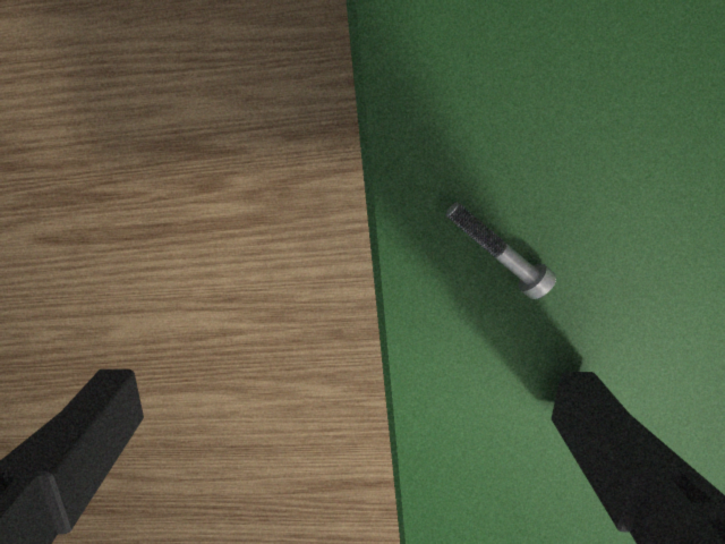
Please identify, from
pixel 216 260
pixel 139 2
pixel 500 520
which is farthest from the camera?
pixel 216 260

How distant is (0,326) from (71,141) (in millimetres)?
448

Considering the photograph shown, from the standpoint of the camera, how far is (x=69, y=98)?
0.697 meters

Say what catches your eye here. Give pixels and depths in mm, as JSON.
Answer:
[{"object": "bolt", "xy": [530, 275], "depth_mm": 94}]

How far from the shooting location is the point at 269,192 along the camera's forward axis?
73.7 centimetres

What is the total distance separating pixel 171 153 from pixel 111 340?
41.9 centimetres

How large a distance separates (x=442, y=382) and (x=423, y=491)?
0.132 feet

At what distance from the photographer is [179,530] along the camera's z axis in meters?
1.113

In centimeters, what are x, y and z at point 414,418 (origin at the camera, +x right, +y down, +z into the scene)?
(1.4, 4.0, 11.9)

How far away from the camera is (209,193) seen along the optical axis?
2.444ft

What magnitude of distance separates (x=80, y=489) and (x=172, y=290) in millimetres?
805

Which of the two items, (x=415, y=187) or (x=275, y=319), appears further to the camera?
(x=275, y=319)

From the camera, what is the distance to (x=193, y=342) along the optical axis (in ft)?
2.865

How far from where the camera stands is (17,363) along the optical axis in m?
0.926

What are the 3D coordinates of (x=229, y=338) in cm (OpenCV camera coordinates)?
(-26.3, 13.1, 86.3)

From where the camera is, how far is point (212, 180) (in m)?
0.736

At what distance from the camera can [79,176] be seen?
74.8 cm

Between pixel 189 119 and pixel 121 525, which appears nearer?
pixel 189 119
